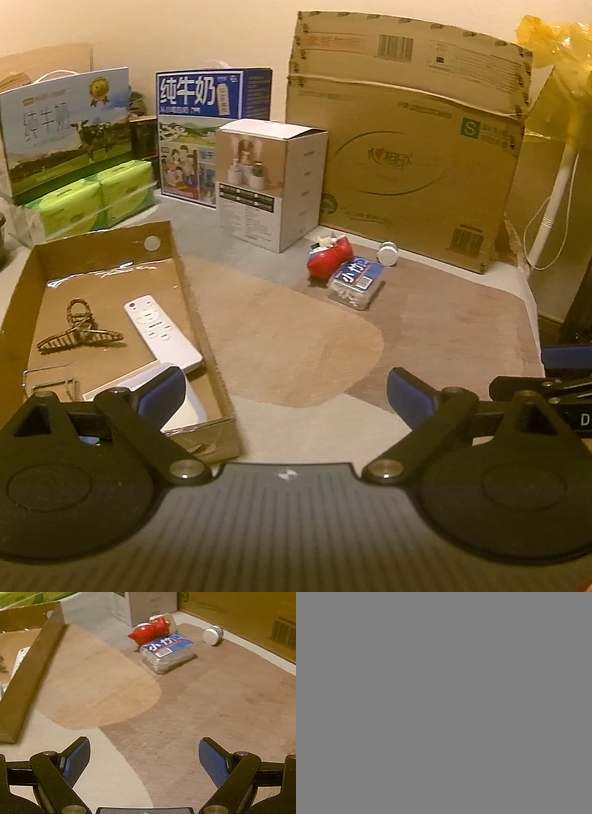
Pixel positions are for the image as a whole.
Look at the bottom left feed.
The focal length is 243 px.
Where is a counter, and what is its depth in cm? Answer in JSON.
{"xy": [226, 693], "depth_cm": 35.1}
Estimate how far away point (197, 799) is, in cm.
23.7
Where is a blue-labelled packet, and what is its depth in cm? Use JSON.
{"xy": [166, 651], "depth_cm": 38.8}
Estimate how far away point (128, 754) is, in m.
0.285
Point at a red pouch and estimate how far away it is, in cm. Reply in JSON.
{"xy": [150, 630], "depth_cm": 41.0}
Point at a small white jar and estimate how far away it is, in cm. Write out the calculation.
Location: (213, 635)
Opposite edges: (203, 630), (222, 640)
Size in the image = √((222 - 203)² + (640 - 630)²) = 21 px
Real size ≈ 4.0 cm
Distance from the camera = focal length × real size / size in the image = 243 × 4.0 / 21 = 46.3 cm
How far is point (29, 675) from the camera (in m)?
0.352
